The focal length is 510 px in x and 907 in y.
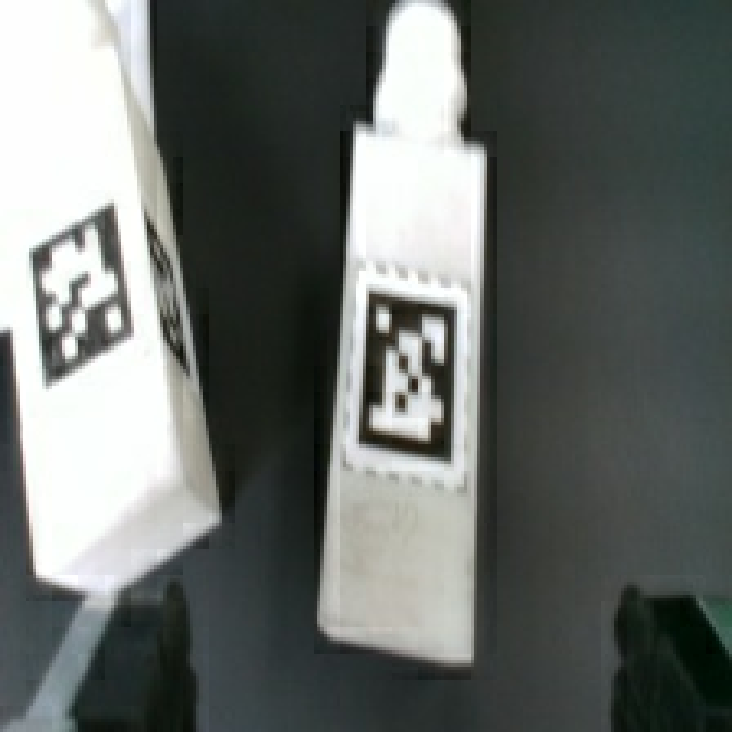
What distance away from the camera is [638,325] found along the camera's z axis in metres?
0.143

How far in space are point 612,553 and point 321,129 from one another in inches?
4.08

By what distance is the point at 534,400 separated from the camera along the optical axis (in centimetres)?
13.9

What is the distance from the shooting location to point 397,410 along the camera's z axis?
4.17 inches

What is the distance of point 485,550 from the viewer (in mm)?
131

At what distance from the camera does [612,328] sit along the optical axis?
0.143 metres

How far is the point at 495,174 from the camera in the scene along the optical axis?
0.499 feet

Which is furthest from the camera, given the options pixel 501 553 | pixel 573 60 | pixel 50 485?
pixel 573 60

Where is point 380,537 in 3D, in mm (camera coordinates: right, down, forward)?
(2, 19, 101)

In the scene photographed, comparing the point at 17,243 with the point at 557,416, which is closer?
the point at 17,243

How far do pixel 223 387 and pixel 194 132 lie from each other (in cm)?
4.7

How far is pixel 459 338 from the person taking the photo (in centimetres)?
10.9

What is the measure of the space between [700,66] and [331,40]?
0.375ft

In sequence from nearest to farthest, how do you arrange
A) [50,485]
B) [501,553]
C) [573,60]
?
[50,485]
[501,553]
[573,60]

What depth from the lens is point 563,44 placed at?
6.33 inches

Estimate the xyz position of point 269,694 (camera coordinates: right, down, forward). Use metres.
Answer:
(-0.024, 0.045, 0.124)

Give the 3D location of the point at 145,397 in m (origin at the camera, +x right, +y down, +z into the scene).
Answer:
(-0.047, 0.004, 0.107)

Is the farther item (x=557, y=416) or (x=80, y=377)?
(x=557, y=416)

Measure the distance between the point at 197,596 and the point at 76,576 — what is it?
2.9 centimetres

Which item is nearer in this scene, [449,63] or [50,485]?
[50,485]

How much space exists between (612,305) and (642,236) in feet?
0.052

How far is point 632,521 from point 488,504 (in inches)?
1.44

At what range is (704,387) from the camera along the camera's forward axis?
0.140m
